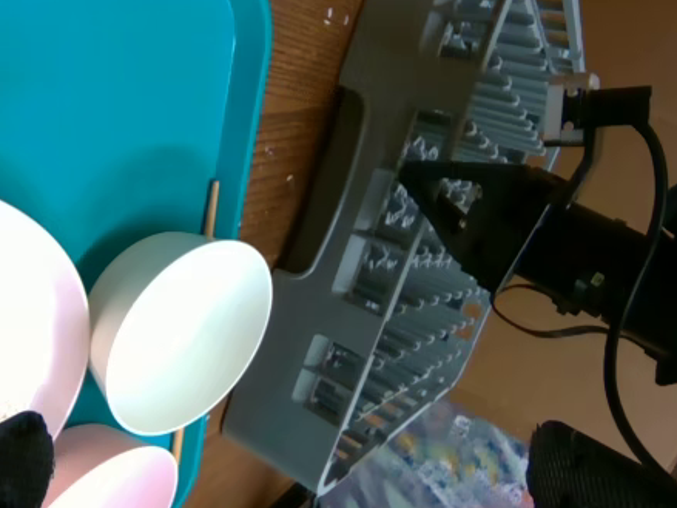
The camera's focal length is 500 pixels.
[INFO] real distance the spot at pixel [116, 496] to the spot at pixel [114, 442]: 0.036 meters
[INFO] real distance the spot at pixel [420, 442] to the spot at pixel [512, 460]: 0.185 meters
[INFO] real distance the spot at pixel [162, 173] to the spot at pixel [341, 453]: 0.282 meters
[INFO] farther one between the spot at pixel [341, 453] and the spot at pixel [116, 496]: The spot at pixel [341, 453]
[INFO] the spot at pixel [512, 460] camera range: 0.976 meters
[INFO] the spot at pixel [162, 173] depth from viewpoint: 0.271 meters
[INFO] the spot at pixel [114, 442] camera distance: 0.263 meters
